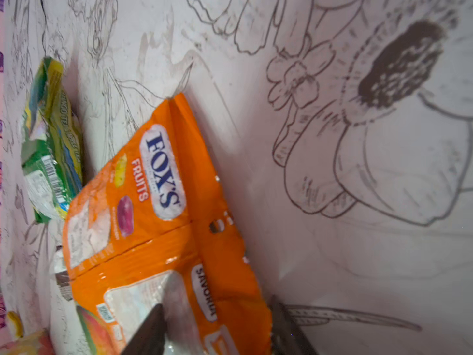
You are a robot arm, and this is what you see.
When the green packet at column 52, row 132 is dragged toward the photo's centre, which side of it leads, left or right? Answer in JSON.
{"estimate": "right"}
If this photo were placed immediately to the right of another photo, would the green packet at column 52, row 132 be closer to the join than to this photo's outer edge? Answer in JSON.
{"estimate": "yes"}
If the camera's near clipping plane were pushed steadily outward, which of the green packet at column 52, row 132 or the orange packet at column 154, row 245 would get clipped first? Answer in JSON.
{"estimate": "the orange packet"}
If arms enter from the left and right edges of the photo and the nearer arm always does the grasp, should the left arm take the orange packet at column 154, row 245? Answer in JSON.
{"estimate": "yes"}
